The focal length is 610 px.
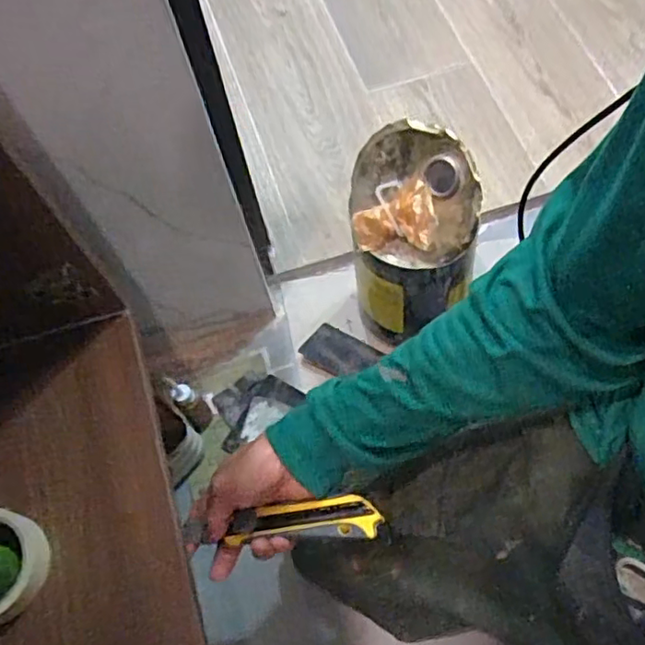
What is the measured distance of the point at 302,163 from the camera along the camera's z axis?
1056mm

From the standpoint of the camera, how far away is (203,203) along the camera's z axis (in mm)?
717

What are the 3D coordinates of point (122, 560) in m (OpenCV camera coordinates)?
(-0.213, 0.261, 0.662)

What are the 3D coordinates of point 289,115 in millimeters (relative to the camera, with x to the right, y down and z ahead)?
(-49, -362, 1161)

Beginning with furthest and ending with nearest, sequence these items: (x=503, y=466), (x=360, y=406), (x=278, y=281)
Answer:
(x=278, y=281), (x=503, y=466), (x=360, y=406)

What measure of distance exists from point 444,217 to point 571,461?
32.1 centimetres

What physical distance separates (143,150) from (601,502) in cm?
54.4

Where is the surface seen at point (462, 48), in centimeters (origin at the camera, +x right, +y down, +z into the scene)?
(28.0, -52.4, 122.9)

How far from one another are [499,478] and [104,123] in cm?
49.0

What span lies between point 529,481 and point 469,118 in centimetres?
78.3

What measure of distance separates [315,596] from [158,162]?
20.24 inches

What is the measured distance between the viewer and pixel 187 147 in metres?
0.672

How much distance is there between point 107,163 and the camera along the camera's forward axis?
2.127ft

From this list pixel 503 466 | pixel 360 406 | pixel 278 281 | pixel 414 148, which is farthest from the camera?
pixel 278 281

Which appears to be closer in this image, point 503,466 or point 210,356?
point 503,466

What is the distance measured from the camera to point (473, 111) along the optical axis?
1111 millimetres

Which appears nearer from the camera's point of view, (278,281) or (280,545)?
(280,545)

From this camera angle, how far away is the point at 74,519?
644 millimetres

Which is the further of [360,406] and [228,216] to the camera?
[228,216]

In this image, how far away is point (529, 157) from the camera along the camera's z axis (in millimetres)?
1051

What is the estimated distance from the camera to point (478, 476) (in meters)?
0.536

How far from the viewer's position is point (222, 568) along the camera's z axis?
0.512 meters

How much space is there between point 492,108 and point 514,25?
20.1 centimetres
